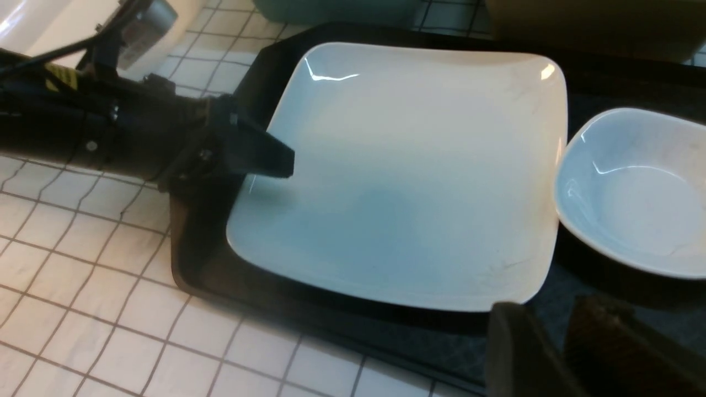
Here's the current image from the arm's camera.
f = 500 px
Question: Pixel (586,30) — depth, in centimetres?
Answer: 42.7 cm.

Question: Estimate how far from the lens pixel (659,57) is. In centimetres, please.
Answer: 43.7 cm.

Question: How far from the camera would you say pixel (424,367) is, in centimetres?
Answer: 33.3 cm.

